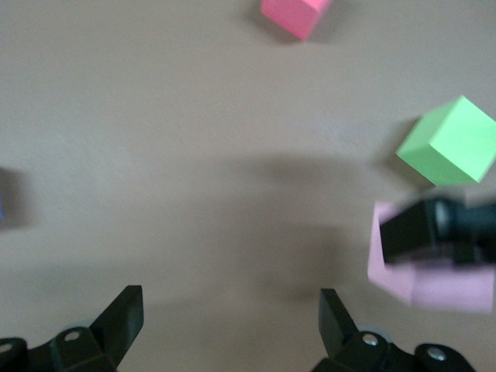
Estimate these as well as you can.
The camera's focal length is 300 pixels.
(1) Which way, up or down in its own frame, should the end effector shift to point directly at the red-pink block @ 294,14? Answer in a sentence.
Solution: Move the gripper up.
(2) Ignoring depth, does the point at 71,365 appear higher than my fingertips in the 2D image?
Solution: No.
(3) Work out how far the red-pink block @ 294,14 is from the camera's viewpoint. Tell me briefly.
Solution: Close to 12.3 inches.
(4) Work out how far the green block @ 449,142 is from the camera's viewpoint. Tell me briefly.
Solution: Close to 11.3 inches.
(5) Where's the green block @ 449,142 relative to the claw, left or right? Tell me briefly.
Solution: Right, no doubt.
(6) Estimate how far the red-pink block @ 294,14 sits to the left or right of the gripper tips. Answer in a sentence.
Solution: It's 2.2 inches to the right.
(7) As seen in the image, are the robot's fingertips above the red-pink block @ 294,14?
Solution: No.
